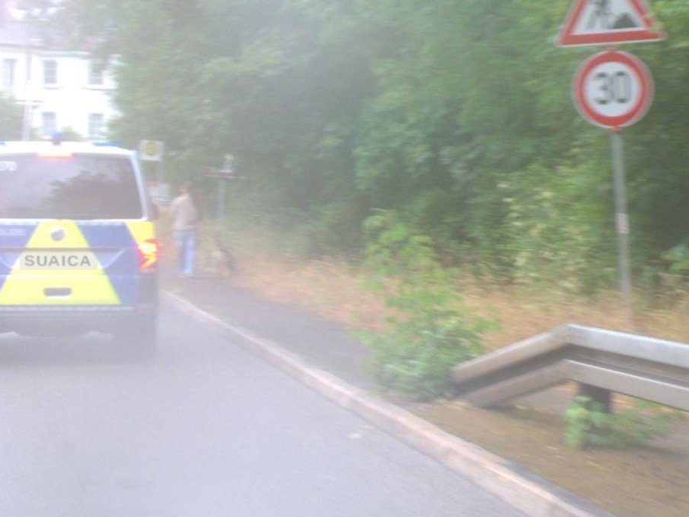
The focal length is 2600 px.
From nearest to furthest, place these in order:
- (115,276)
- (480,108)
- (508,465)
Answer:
(508,465) → (115,276) → (480,108)

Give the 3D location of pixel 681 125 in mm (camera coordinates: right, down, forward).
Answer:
(2710, -1064, 20848)

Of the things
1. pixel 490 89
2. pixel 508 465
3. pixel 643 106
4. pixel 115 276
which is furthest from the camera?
pixel 490 89

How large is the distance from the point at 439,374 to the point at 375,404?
55cm

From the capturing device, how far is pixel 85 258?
22458mm

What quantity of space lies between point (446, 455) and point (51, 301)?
8284 mm

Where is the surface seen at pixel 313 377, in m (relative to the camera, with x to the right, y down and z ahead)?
(-0.26, 0.97, 21.42)

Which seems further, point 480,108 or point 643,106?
point 480,108

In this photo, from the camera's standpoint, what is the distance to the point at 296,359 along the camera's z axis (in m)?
22.9

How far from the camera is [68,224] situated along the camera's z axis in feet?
73.8

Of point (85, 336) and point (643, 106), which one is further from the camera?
point (85, 336)

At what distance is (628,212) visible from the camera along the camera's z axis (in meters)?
22.0

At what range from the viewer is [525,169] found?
2904cm

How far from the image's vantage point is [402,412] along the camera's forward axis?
16.8 meters

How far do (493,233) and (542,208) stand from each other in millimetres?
1696

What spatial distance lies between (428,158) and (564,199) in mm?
8148

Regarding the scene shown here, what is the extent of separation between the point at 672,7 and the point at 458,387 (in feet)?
18.5

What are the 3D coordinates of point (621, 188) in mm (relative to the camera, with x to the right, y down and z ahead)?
(2332, -588, 21835)

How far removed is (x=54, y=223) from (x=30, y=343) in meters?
1.05

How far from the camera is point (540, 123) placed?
93.7 feet

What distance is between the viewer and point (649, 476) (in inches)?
502

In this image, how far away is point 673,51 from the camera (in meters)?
21.5
